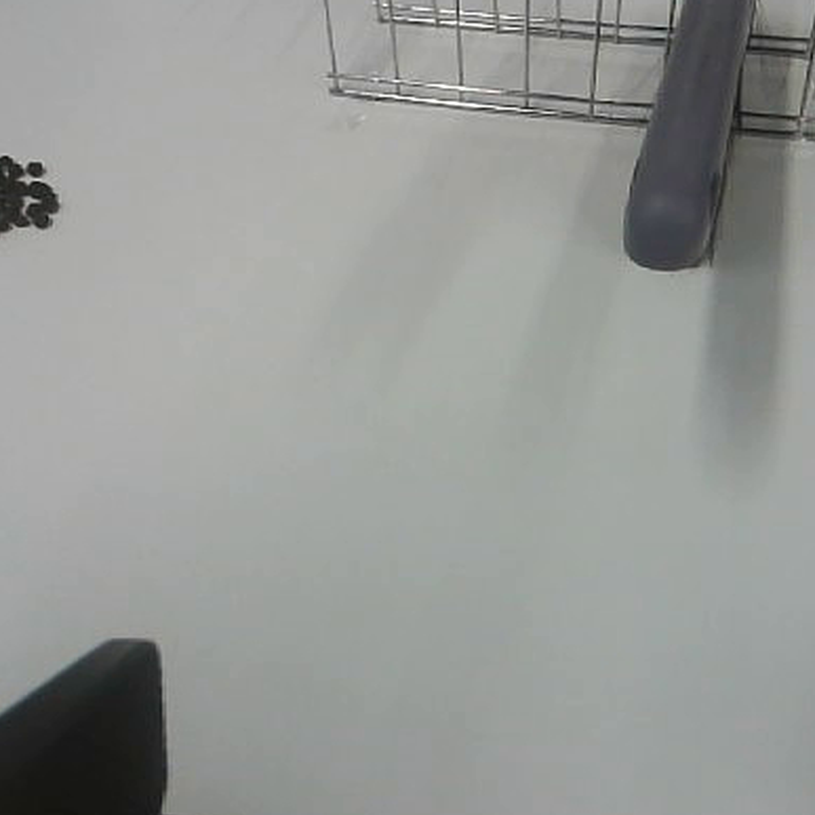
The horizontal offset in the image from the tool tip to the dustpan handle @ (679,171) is 6.1 cm to the right.
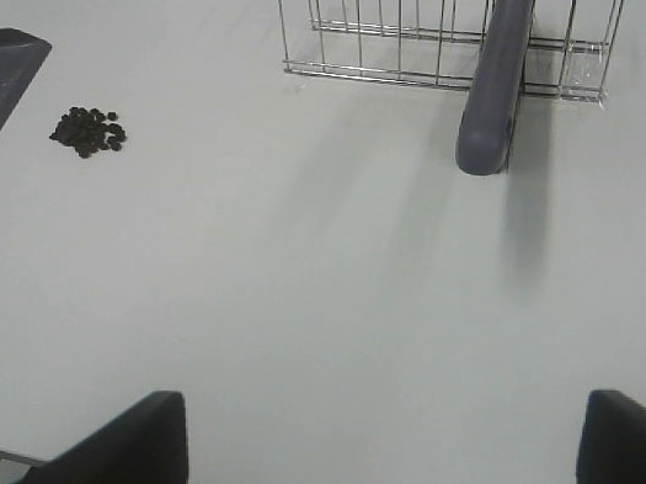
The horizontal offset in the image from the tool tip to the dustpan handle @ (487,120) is 6.0 cm to the right.
